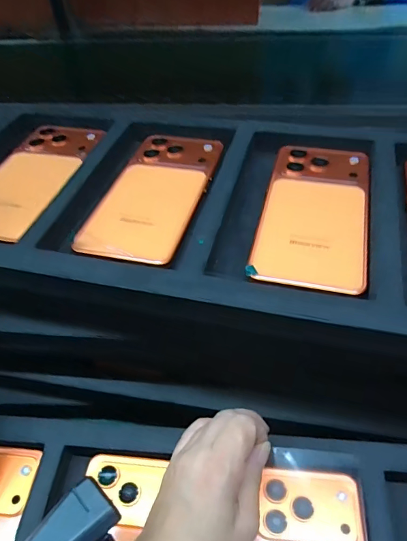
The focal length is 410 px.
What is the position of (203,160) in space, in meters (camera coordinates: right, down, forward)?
(0.000, -0.094, 0.362)

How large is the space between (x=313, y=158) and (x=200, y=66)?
99.4cm

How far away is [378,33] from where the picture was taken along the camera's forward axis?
46.24 inches

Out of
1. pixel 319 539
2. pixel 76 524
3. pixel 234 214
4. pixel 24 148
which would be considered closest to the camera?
pixel 76 524

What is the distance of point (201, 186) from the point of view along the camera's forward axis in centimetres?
33.6

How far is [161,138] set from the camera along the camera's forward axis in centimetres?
39.1

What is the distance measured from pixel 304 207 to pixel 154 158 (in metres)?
0.141

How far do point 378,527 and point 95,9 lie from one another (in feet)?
4.146

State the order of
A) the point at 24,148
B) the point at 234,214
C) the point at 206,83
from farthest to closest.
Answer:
the point at 206,83 > the point at 24,148 > the point at 234,214

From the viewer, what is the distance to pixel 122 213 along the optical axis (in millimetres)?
315

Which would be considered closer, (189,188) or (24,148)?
(189,188)

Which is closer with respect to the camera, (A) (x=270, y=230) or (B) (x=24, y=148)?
(A) (x=270, y=230)

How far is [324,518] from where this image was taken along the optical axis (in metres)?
0.269

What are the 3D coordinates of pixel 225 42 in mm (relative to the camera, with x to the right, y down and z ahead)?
(60, -626, 1186)

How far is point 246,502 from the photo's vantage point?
0.239m

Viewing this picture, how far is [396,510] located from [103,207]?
302 mm

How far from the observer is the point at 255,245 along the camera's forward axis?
0.283 meters

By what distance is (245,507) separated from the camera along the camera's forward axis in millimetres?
238

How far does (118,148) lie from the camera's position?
37.0 centimetres

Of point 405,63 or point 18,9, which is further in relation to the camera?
point 405,63

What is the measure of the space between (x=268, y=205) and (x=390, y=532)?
239mm

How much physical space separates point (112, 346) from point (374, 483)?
0.218m

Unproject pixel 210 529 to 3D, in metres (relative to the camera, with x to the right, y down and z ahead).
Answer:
(0.004, 0.144, 0.216)
